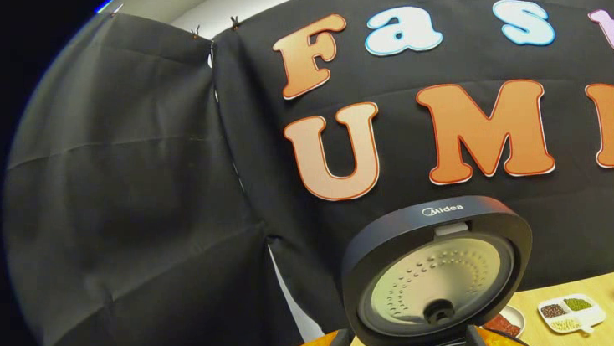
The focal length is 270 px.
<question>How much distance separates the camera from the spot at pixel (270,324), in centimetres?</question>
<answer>The depth is 90.2 centimetres.</answer>
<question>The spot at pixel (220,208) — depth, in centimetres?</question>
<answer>Roughly 92.8 centimetres from the viewpoint.</answer>
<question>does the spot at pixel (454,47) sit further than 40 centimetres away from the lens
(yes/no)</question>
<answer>Yes</answer>
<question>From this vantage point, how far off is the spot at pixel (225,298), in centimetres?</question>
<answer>Roughly 75.8 centimetres from the viewpoint.</answer>
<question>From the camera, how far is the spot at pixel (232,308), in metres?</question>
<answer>0.765 metres from the camera.</answer>
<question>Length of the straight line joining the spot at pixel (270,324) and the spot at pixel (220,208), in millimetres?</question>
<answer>538 millimetres or so.</answer>
